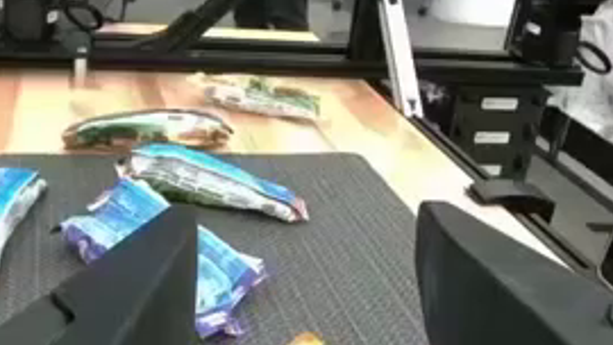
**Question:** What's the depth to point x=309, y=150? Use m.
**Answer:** 0.625

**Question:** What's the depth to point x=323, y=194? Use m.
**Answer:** 0.549

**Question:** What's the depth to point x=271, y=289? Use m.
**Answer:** 0.429

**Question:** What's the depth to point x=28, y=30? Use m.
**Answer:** 0.699

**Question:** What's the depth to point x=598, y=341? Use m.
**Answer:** 0.069

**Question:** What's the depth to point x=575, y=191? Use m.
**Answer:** 2.869

